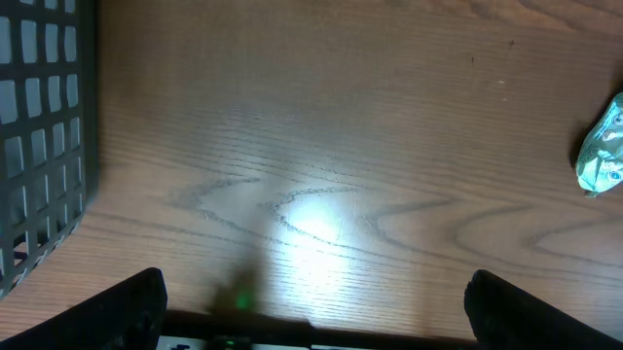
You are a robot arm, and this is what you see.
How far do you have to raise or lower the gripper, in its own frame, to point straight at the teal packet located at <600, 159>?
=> Down: 4.6 centimeters
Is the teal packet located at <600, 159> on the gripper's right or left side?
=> Right
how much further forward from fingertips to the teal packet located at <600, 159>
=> Approximately 20.6 centimeters
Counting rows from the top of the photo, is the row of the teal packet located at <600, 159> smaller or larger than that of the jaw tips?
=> Smaller
